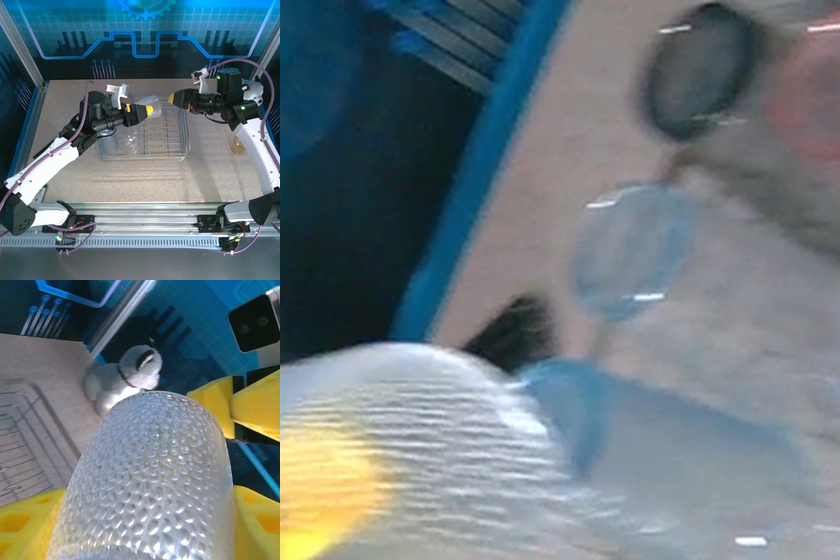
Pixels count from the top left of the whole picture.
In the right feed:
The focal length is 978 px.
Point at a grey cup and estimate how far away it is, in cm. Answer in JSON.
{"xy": [721, 90], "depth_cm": 38.1}
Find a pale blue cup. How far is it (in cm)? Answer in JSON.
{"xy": [684, 469], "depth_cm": 40.4}
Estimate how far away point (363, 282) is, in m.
0.854
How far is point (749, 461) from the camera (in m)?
0.429
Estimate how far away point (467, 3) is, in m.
0.843
